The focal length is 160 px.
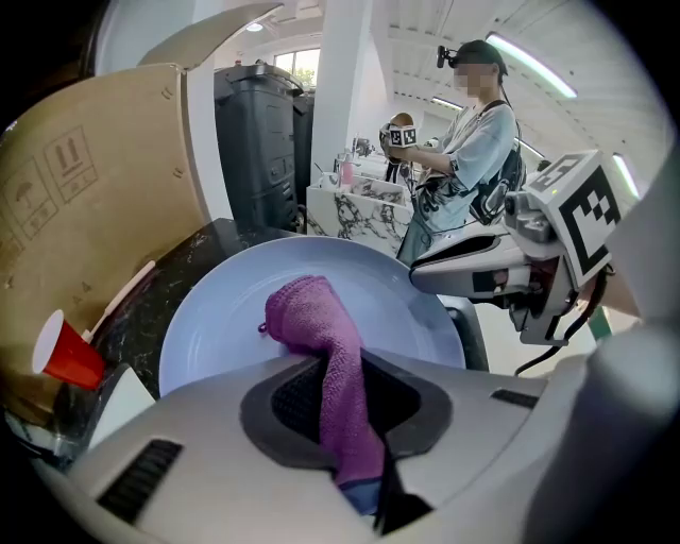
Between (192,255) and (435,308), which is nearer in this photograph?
(435,308)

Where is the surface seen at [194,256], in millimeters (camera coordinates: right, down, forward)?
(-235, -28, 204)

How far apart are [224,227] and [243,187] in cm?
52.4

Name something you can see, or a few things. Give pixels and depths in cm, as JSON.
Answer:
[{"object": "plate", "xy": [234, 309], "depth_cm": 14.8}, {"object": "cloth", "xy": [332, 361], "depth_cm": 8.4}]

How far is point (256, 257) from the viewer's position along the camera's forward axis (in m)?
0.175

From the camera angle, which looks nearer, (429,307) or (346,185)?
(429,307)

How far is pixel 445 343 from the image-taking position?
0.134m

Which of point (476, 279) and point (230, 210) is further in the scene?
point (230, 210)

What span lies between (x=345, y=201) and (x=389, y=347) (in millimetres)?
607

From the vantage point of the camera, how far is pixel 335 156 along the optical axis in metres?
0.934

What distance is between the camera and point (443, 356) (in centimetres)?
13.3

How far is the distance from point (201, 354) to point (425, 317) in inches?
8.53

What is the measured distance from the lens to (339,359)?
0.273 feet

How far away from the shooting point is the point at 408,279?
176 millimetres

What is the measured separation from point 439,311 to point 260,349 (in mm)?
182

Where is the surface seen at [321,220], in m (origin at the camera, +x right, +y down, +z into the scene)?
(-0.093, -0.248, 0.718)

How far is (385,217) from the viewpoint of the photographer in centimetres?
62.3

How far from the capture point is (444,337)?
13.4 cm
